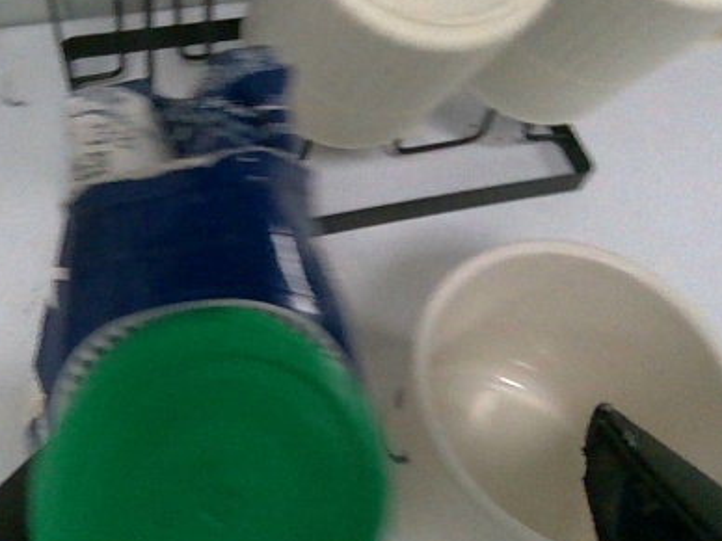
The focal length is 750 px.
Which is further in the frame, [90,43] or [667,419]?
[90,43]

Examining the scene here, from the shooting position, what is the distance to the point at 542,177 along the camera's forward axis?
1.197ft

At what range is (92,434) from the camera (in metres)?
0.059

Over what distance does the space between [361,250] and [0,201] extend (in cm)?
15.8

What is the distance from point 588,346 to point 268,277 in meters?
0.211

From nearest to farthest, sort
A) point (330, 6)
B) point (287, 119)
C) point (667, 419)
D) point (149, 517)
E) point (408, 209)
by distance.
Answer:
point (149, 517)
point (287, 119)
point (330, 6)
point (667, 419)
point (408, 209)

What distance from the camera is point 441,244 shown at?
33.8 cm

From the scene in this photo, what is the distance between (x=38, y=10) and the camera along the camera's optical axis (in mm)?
346

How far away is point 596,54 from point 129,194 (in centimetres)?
21.0

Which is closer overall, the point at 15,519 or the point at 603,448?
the point at 15,519

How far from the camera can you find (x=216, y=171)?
0.078 metres

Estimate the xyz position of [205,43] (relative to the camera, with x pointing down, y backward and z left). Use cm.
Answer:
(-11.6, -36.9, 7.9)

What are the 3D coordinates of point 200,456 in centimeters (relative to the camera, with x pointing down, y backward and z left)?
(1.6, -6.1, 1.3)

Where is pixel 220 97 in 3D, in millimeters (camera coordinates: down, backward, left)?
(-22, -93, 18)

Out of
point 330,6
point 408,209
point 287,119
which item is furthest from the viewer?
point 408,209

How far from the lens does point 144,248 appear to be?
2.85 inches

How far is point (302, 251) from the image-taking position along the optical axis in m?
0.075

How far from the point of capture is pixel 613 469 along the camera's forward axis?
0.317 ft

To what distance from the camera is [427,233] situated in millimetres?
340

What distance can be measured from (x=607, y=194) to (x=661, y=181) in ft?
0.106

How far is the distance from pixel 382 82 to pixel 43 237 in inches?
6.57

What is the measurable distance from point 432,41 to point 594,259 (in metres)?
0.086

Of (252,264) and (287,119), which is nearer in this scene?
(252,264)
